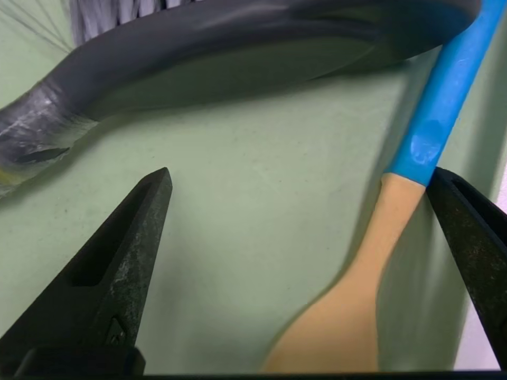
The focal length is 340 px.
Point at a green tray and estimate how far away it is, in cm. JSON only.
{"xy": [277, 157], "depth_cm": 13.5}
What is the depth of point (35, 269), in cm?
13.3
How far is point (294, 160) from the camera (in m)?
0.14
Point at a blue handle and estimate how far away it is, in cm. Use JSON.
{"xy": [462, 53], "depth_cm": 11.6}
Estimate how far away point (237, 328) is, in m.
0.13
